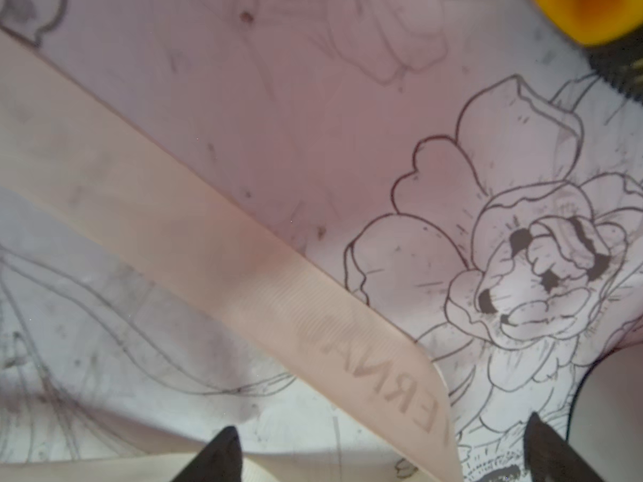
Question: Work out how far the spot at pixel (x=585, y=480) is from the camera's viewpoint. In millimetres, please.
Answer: Somewhere near 65 mm.

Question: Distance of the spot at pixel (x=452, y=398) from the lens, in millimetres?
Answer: Depth: 110 mm.

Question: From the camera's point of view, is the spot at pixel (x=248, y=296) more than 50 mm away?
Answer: Yes

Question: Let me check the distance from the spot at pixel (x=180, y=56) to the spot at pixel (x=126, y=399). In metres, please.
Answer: Roughly 0.081 m.

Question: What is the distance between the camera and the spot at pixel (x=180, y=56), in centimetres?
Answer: About 7.5 cm from the camera.

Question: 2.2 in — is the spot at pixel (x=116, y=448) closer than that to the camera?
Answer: No

